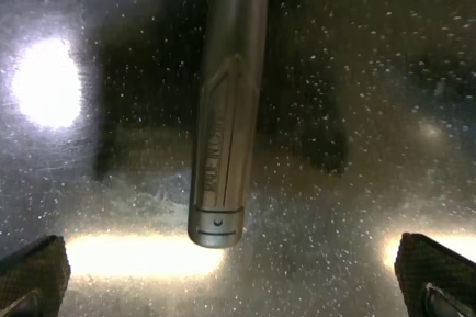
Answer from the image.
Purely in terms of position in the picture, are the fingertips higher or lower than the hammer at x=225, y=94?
The fingertips are lower in the picture.
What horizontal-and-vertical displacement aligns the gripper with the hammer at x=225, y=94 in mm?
2 millimeters left and 40 millimeters up should do it.
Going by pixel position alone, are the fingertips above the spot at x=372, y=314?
Yes.
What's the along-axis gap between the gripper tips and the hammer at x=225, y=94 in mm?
8 millimeters from the fingertips.
